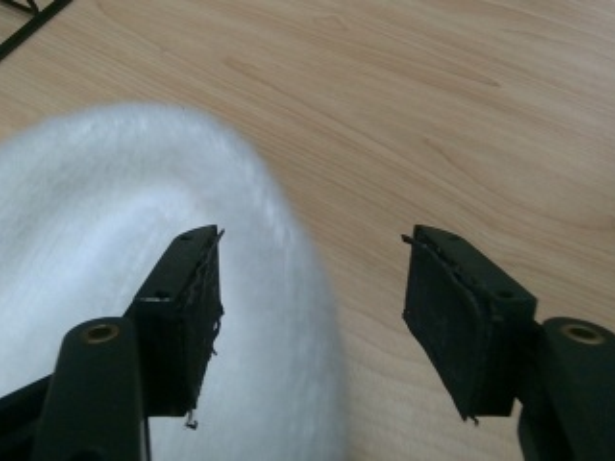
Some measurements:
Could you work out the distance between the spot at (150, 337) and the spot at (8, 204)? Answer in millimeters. Roughly 155 mm.
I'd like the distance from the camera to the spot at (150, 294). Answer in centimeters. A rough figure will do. Roughly 7 cm.
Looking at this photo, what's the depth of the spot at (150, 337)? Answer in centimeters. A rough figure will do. Roughly 7 cm.
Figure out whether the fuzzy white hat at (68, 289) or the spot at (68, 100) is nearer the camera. The fuzzy white hat at (68, 289).
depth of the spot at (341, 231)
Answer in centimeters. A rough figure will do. Roughly 19 cm.
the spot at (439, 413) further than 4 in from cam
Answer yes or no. Yes.
